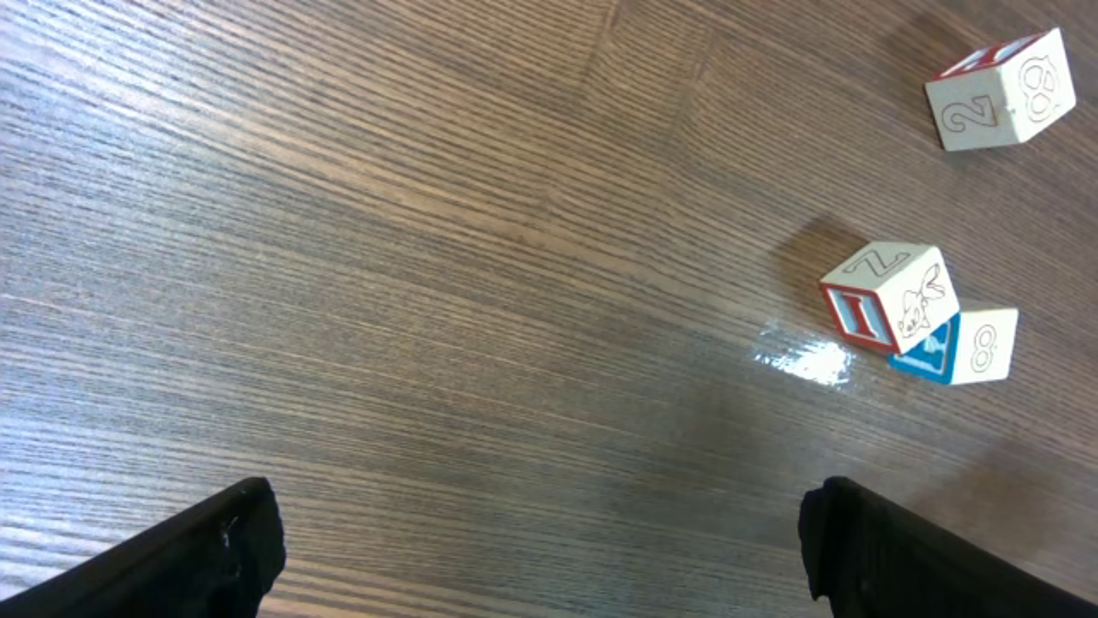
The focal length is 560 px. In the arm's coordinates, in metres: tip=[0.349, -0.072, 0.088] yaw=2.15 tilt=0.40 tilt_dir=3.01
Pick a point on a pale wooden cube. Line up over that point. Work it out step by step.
Pale wooden cube: at (889, 294)
Where the gripper would land: (470, 365)
Offset right in the picture ≈ 0.145 m
Offset up in the picture ≈ 0.025 m
Picture right, in the arm's axes = (cos(yaw), sin(yaw)) = (cos(2.15), sin(2.15)) = (-0.547, 0.837)
Picture up, in the arm's axes = (-sin(yaw), cos(yaw)) = (-0.837, -0.547)
Move = offset right × picture right + offset up × picture up = 0.145 × (-0.547, 0.837) + 0.025 × (-0.837, -0.547) = (-0.100, 0.108) m
Goal = tip + move = (0.349, -0.072) + (-0.100, 0.108) = (0.249, 0.036) m
Distance to move = √((-0.100)² + 0.108²) = 0.147 m
Already lined up (within 0.02 m)? 0.147 ≥ 0.02, so no
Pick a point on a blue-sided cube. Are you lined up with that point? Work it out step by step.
Blue-sided cube: at (929, 361)
Where the gripper would land: (470, 365)
Offset right in the picture ≈ 0.178 m
Offset up in the picture ≈ -0.004 m
Picture right, in the arm's axes = (cos(yaw), sin(yaw)) = (cos(2.15), sin(2.15)) = (-0.547, 0.837)
Picture up, in the arm's axes = (-sin(yaw), cos(yaw)) = (-0.837, -0.547)
Move = offset right × picture right + offset up × picture up = 0.178 × (-0.547, 0.837) + (-0.004) × (-0.837, -0.547) = (-0.094, 0.151) m
Goal = tip + move = (0.349, -0.072) + (-0.094, 0.151) = (0.255, 0.079) m
Distance to move = √((-0.094)² + 0.151²) = 0.178 m
Lined up (within 0.02 m)? 0.178 ≥ 0.02, so no
